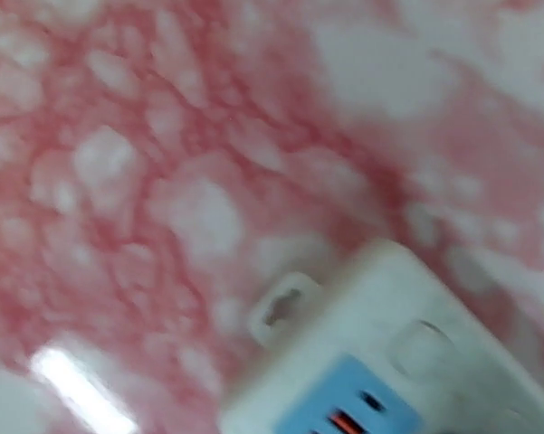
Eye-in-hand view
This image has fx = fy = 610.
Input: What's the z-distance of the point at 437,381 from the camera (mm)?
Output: Approx. 172 mm
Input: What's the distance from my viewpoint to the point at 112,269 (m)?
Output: Approx. 0.202 m
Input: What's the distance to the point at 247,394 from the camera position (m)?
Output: Approx. 0.174 m
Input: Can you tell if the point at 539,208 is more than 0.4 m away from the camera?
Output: No
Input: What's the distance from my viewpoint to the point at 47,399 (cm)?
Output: Approx. 20.3 cm
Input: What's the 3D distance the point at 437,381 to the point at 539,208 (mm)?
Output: Approx. 76 mm
